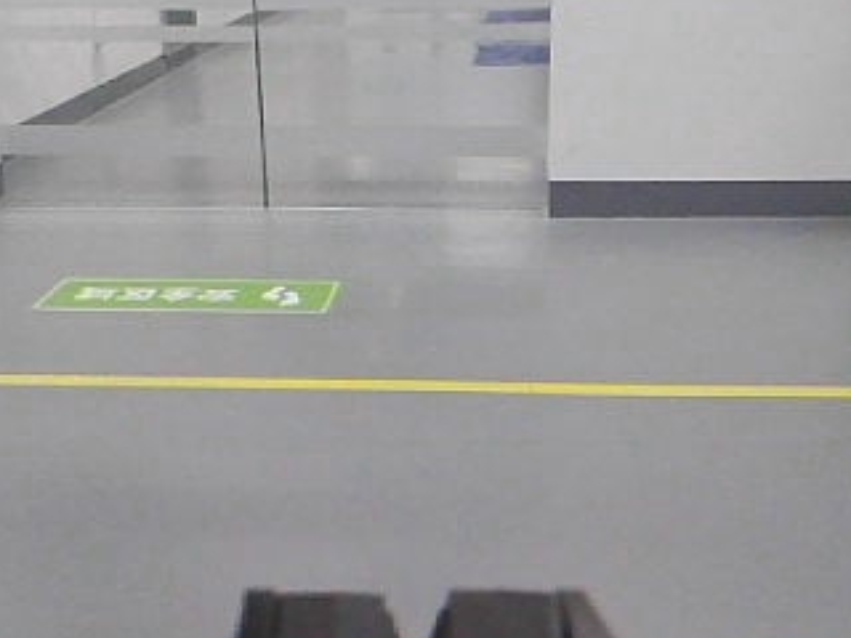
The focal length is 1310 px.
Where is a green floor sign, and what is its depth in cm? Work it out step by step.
Location: (75, 293)
Opposite edges: (49, 294), (333, 297)
Size in the image = √((333 − 49)² + (297 − 294)²) = 284 px
Actual size ≈ 76.0 cm
Distance from the camera = focal length × actual size ÷ size in the image = 1310 × 76.0 ÷ 284 = 350.6 cm
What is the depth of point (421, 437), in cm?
252.8
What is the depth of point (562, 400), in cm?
268.8
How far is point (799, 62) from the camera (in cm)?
398.7
